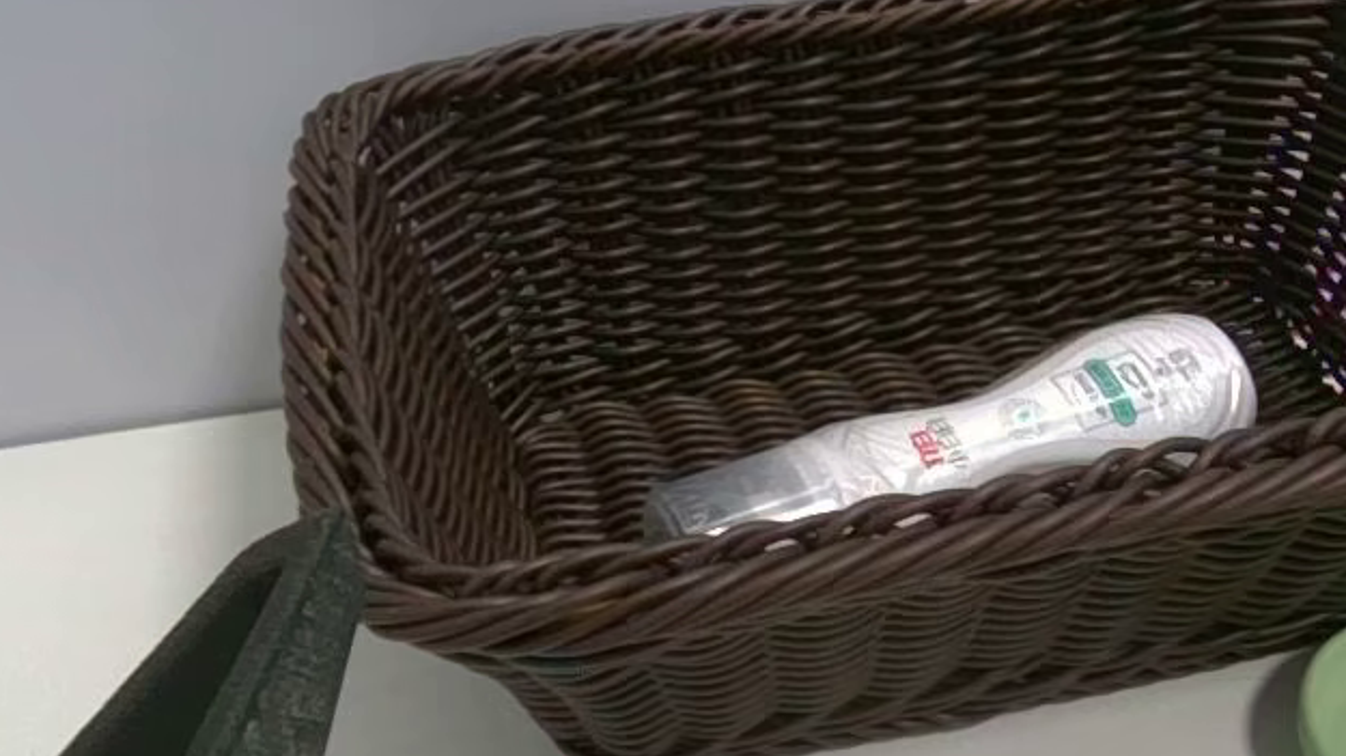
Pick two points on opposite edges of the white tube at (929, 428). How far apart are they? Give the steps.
Physical size ≈ 14.7 cm
Endpoints: (659, 485), (1245, 362)
Apparent size = √((1245 - 659)² + (485 - 362)²) = 599 px
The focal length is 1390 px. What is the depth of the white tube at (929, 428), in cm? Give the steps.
Distance from the camera = focal length × physical size / apparent size = 1390 × 14.7 / 599 = 34.1 cm
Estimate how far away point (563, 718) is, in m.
0.308
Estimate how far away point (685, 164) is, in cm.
37.5
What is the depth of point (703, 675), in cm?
27.6
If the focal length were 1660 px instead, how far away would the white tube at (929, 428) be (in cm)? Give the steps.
Distance from the camera = focal length × physical size / apparent size = 1660 × 14.7 / 599 = 40.7 cm
